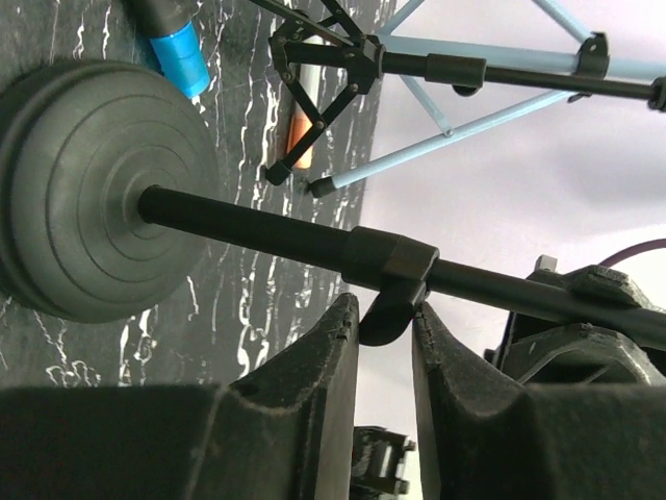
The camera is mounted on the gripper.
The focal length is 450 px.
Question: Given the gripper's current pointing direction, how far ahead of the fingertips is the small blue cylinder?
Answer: approximately 12.8 cm

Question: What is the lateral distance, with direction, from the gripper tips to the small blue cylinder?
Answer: 9.9 cm to the left

